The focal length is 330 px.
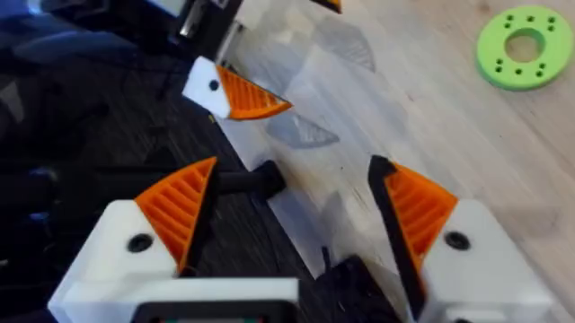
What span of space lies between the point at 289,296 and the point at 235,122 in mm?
414

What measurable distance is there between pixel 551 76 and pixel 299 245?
1.132 feet

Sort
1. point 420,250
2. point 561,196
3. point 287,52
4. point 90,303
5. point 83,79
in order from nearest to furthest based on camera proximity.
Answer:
point 90,303, point 420,250, point 561,196, point 287,52, point 83,79

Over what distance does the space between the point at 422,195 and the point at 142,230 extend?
11.9cm

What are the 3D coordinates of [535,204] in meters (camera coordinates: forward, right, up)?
(0.355, 0.264, -0.051)

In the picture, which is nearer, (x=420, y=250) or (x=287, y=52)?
(x=420, y=250)

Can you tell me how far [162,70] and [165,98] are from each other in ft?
0.489

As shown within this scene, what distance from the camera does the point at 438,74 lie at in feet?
1.302

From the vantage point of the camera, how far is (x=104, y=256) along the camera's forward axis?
0.110 metres

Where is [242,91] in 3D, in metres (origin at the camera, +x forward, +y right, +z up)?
(0.294, -0.044, 0.058)

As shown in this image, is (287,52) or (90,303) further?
(287,52)

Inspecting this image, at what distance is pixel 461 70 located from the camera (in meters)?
0.388

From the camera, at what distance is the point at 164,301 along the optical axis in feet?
0.307

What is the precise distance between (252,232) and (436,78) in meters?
1.098

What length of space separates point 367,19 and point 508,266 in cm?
38.9

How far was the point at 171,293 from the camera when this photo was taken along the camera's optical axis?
0.315 feet

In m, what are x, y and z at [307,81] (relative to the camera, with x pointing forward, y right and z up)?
(0.455, 0.022, 0.105)

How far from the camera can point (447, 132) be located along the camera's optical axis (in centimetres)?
39.0

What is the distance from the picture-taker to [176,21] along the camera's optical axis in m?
0.294

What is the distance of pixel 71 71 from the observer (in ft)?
6.088

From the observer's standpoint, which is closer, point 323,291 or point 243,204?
point 323,291

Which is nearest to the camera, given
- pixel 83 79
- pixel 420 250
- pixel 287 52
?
pixel 420 250

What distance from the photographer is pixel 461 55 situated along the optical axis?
1.277 feet
